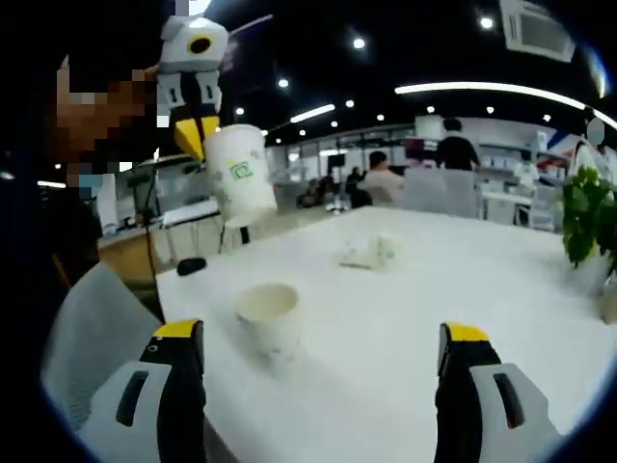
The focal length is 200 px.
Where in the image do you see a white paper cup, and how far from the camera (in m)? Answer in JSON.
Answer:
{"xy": [241, 174], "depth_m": 0.158}

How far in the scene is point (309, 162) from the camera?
5648 mm

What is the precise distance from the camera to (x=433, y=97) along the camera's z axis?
3.378 meters

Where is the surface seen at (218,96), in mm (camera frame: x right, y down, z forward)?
(-116, -161, 176)

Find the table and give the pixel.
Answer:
(501, 280)

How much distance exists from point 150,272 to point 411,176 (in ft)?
7.121

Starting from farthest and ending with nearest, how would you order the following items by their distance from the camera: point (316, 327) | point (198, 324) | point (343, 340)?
point (316, 327) → point (343, 340) → point (198, 324)

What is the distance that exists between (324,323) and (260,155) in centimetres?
25.5

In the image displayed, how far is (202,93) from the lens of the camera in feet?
0.525

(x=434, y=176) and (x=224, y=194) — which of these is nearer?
(x=224, y=194)

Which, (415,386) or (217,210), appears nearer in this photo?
(415,386)

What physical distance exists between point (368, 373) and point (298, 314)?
0.118 m

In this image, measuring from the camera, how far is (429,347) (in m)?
0.218

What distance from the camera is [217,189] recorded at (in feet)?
0.536

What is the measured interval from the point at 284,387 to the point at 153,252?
1904 mm

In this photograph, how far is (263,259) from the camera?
56.6 centimetres

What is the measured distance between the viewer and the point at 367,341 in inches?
9.94

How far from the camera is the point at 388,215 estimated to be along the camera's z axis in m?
1.029

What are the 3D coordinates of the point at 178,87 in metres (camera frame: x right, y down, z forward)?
(-0.153, -0.162, 0.139)
